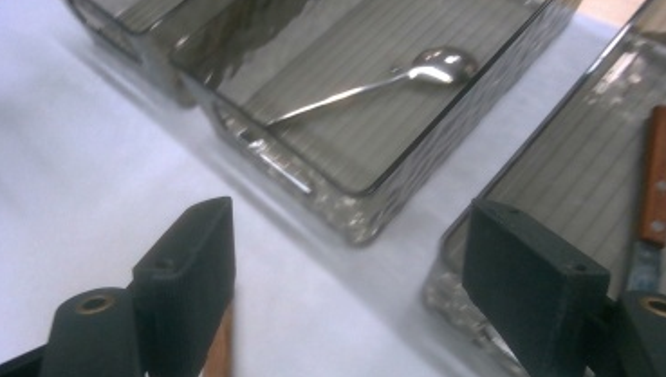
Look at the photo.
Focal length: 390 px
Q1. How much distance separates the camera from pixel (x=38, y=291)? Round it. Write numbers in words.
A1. twenty-five centimetres

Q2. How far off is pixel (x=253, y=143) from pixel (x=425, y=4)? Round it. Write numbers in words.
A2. twenty centimetres

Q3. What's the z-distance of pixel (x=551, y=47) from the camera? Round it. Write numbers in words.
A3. thirty-one centimetres

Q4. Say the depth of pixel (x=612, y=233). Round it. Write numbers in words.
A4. twenty-four centimetres

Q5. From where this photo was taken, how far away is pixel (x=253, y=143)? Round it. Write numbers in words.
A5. twenty-five centimetres

